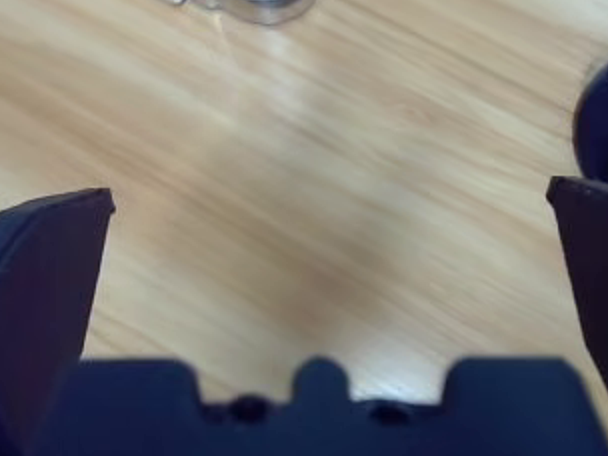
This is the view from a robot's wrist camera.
Along the camera's viewing axis, pixel (473, 73) is 33.7 centimeters out.
Measured from the camera, pixel (591, 133) is 31.9 centimeters away.
Between pixel (537, 55) and pixel (581, 119), the distance is 4.6 centimeters.
